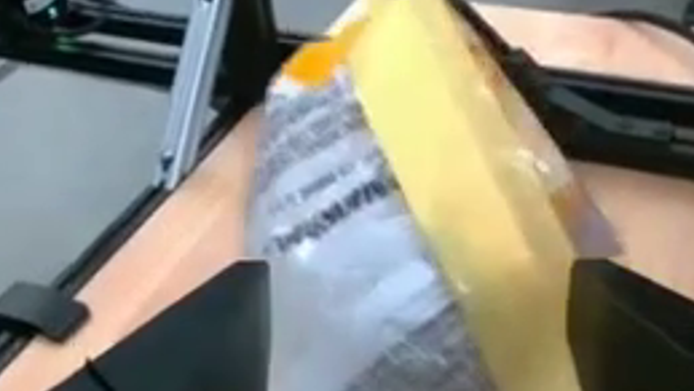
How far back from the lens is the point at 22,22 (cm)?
72.4 cm.
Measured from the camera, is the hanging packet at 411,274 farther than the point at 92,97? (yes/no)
No.
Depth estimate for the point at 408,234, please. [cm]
11.5 cm.
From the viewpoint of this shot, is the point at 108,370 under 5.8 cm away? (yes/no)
No.
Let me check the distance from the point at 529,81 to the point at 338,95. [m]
0.436 m.
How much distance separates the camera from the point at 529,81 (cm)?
54.0 cm.
